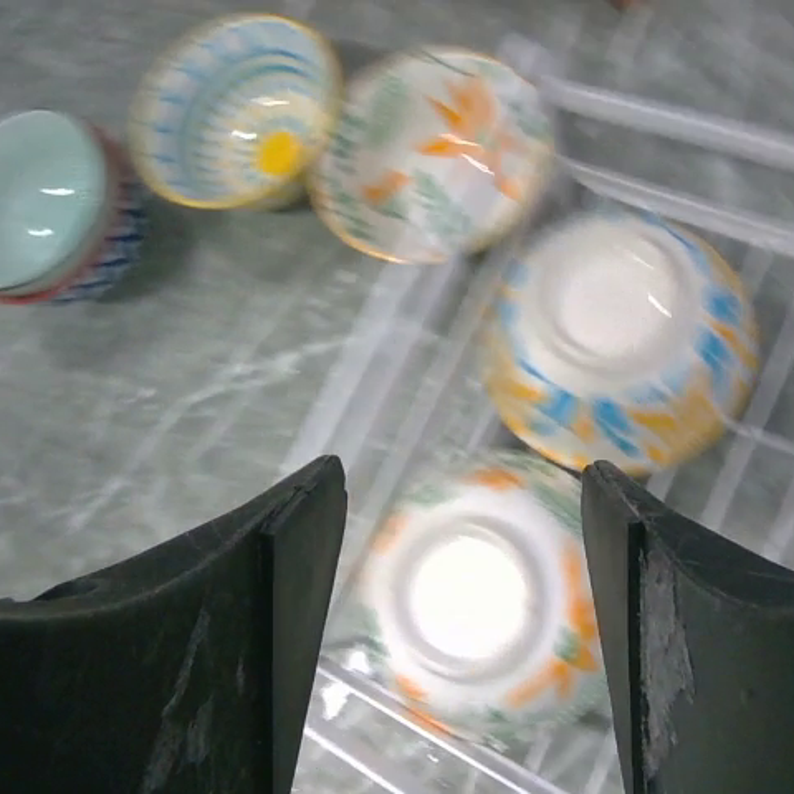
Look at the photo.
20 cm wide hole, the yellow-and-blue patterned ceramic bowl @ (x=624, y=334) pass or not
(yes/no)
Yes.

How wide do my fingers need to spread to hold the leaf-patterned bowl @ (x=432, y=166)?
11.4 cm.

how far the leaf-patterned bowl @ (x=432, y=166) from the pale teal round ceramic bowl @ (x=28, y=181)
24.8 cm.

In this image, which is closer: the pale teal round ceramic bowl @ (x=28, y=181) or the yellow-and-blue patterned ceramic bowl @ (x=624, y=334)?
The yellow-and-blue patterned ceramic bowl.

